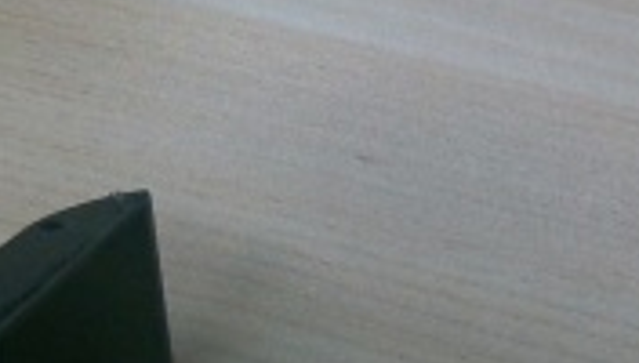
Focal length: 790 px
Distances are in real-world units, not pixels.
The distance of the spot at (455, 59) from the spot at (288, 52) is about 26 millimeters.
The distance of the spot at (553, 241) from the spot at (179, 357) is about 51 millimeters.
The distance of the spot at (586, 234) from the spot at (219, 176) is about 52 millimeters.
From the lens, the spot at (339, 5) is about 126 millimeters away.
Judging by eye, the spot at (179, 357) is 106 millimeters from the camera.
Comparing the spot at (288, 52) and the spot at (586, 234), the more distant object is the spot at (288, 52).
From the viewpoint of this photo, the spot at (219, 176) is 117 millimeters away.
The camera sees the spot at (455, 59) at a depth of 118 millimeters.
